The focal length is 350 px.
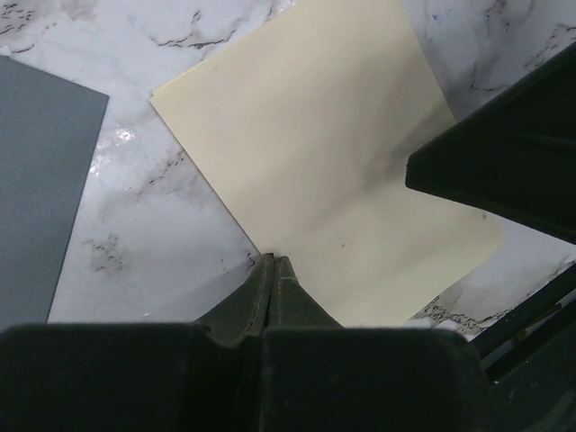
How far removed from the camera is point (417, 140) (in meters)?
0.16

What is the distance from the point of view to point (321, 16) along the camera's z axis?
14.0cm

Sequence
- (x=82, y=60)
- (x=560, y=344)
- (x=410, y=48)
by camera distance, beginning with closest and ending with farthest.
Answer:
(x=82, y=60), (x=410, y=48), (x=560, y=344)

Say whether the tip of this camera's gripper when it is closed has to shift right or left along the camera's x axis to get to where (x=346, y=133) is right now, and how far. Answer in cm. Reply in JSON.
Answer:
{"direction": "right", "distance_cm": 3.0}

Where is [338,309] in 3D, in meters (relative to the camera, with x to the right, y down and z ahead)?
(0.023, 0.042, 0.165)

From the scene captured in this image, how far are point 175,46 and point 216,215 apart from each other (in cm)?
6.5

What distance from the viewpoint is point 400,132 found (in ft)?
0.51

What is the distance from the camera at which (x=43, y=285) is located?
0.13m

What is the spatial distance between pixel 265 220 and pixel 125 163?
0.191ft

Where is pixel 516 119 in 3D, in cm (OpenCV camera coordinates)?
(6.2, -2.8, 9.5)

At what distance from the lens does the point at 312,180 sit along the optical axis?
0.490 feet

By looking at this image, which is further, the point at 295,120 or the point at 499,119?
the point at 295,120

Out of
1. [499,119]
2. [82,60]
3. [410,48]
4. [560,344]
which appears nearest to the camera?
[499,119]

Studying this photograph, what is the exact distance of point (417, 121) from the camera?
0.16 meters

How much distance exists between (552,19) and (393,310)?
160 millimetres

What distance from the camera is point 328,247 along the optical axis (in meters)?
0.16

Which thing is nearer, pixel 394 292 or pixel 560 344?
pixel 394 292

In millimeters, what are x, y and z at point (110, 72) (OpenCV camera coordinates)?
(-64, -53, 125)

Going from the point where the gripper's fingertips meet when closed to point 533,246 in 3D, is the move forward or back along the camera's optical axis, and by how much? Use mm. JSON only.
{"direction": "forward", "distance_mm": 41}

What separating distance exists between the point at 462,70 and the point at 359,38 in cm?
5.3

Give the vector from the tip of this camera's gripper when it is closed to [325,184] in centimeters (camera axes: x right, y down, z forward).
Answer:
(2.1, -3.4, 0.2)

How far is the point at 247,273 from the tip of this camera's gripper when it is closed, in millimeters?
13

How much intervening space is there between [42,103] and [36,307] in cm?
7.5

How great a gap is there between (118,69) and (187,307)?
0.10 m

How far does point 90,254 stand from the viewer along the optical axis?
0.439 feet

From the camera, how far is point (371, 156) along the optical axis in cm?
15.4

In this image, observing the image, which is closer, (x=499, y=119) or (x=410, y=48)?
(x=499, y=119)
